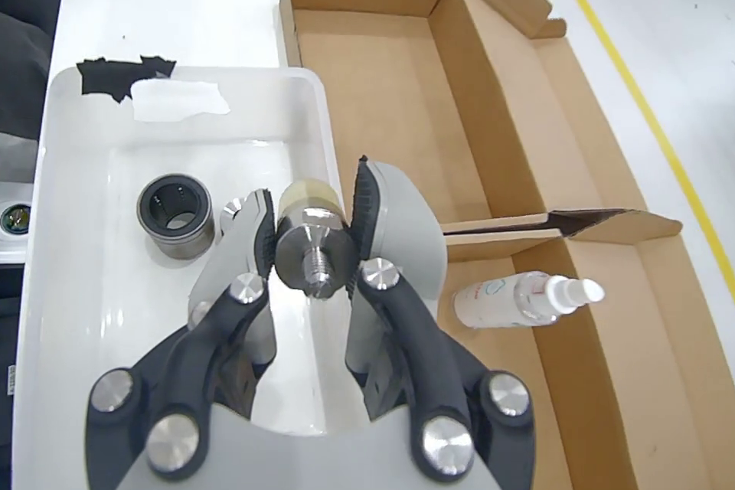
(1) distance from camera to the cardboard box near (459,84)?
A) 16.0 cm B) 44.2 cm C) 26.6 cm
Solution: B)
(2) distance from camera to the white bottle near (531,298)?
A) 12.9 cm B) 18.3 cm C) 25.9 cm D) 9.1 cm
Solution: C)
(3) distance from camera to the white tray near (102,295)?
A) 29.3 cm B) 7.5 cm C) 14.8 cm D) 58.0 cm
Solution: A)
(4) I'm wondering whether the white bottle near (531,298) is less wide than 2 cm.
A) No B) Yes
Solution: A)
